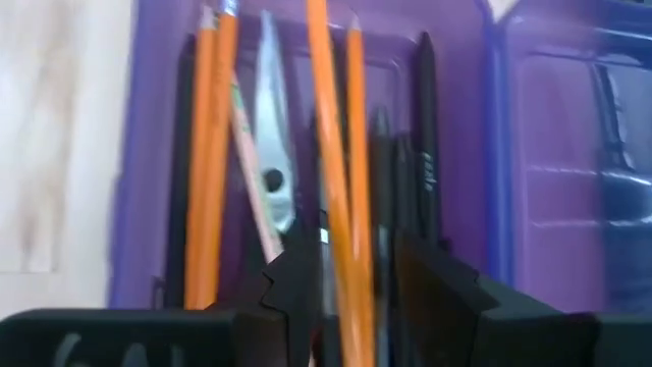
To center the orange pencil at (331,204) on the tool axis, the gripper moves 1 cm left and 1 cm up.
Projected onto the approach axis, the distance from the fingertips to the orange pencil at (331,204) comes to 2 cm.
